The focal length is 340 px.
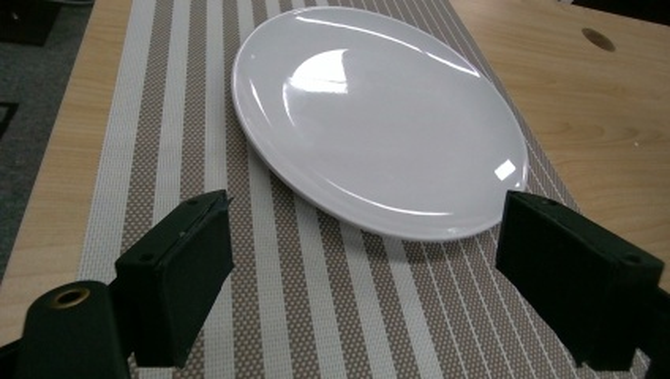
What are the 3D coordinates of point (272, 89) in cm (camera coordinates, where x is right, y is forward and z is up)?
(-4.1, 22.2, 6.5)

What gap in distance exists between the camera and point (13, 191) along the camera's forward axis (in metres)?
0.774

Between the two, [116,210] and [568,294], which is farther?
[116,210]

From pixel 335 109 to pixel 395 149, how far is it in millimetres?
48

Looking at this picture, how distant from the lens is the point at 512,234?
0.085 meters

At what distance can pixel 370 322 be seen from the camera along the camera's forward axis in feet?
0.530

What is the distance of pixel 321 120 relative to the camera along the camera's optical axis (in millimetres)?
223

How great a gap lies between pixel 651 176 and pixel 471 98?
0.182m

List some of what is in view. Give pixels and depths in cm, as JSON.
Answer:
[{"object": "placemat", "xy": [316, 315], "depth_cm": 15.7}, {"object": "white plate", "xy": [380, 119], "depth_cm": 24.0}]

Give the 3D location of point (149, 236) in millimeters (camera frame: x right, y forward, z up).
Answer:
(-38, 69, -9)

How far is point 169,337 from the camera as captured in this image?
0.064 metres

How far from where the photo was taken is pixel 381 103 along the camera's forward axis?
24.9 centimetres

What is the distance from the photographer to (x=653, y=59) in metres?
0.457

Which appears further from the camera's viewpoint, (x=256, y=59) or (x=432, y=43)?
(x=432, y=43)

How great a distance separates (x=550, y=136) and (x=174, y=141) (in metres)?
0.288

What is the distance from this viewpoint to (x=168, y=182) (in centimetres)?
17.2

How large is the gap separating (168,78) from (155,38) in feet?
0.122

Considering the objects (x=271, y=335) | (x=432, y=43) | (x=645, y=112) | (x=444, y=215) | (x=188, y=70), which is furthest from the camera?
(x=645, y=112)
